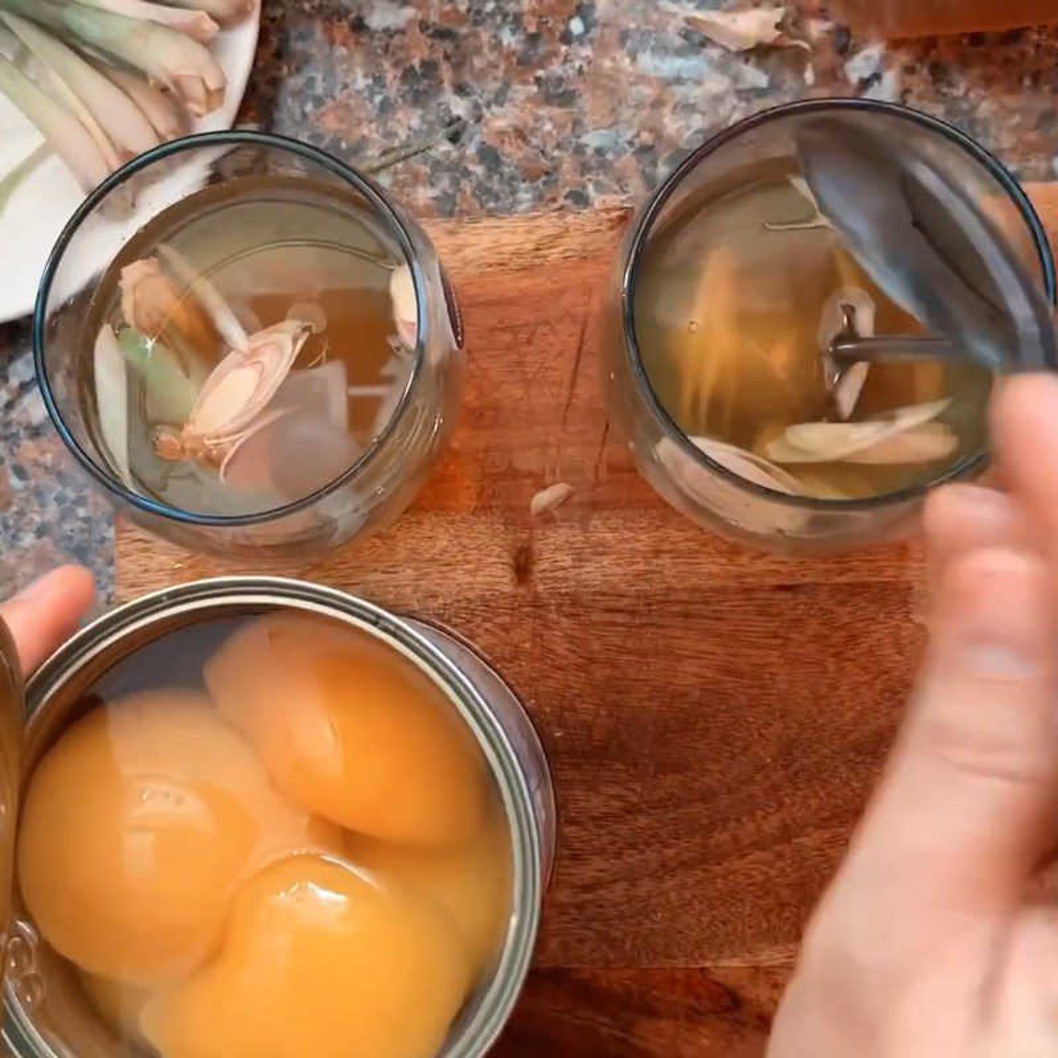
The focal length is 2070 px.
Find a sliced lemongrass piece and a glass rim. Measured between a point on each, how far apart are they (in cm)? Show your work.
Sliced lemongrass piece: pixel (847, 435), depth ≈ 40.5 cm
Glass rim: pixel (151, 160), depth ≈ 41.5 cm
Offset across the image ≈ 14.9 cm
Depth offset = 41.5 − 40.5 = 1.0 cm
Straight-line distance = √(offset across the image² + depth offset²) = √(14.9² + 1.0²) = 14.9 cm
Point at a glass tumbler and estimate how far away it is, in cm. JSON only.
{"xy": [319, 389], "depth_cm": 42.2}
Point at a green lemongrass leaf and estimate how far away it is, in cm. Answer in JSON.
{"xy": [113, 400], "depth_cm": 42.9}
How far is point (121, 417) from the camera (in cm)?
42.9
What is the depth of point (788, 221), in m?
0.418
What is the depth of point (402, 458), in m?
0.414
